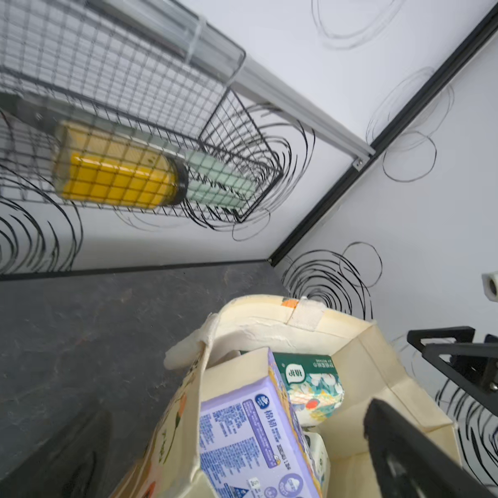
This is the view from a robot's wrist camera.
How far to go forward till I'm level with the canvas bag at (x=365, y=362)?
20 cm ahead.
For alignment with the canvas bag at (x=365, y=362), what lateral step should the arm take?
16 cm to the right, roughly.
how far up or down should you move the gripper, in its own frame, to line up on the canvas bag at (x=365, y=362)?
You'd move 19 cm down.
